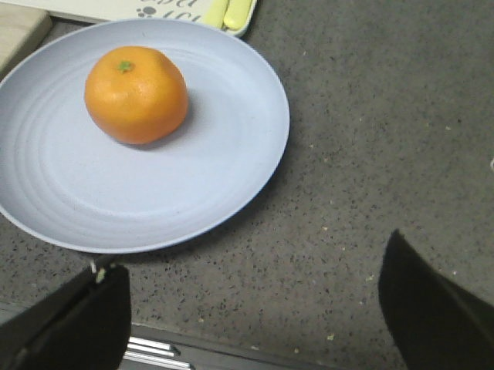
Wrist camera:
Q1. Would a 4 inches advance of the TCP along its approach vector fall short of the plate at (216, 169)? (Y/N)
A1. Y

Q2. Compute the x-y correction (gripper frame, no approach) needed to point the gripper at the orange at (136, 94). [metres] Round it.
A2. 0.08 metres to the left; 0.03 metres up

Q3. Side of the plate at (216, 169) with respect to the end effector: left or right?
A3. left

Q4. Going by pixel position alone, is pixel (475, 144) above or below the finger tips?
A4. above

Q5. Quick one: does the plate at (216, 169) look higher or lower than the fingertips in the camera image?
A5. higher

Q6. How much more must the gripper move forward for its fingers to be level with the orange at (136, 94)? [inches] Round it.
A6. 6 inches

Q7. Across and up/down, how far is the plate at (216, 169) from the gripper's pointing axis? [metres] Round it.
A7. 0.03 metres to the left; 0.03 metres down

